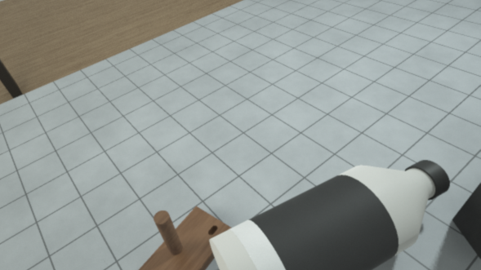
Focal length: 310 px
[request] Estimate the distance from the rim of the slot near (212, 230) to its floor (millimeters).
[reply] 7 mm.
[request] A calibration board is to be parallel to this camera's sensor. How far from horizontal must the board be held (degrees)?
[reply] 47°.
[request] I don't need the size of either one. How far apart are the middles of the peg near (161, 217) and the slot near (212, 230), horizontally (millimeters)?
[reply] 35 mm.
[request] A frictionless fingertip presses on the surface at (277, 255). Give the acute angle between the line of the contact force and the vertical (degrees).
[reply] 17°.
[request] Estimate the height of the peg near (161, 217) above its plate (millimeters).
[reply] 49 mm.
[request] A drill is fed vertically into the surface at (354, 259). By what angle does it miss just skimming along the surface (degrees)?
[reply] 32°.
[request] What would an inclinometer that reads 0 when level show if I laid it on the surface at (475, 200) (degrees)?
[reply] 90°.
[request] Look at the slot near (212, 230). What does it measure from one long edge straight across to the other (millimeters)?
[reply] 5 mm.
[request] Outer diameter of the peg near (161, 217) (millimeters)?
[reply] 12 mm.
